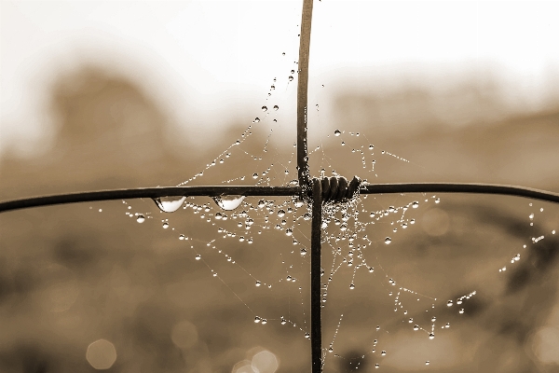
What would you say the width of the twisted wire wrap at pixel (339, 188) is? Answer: Best guess: 0.007 meters.
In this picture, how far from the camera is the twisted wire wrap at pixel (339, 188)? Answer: It's 0.130 meters away.
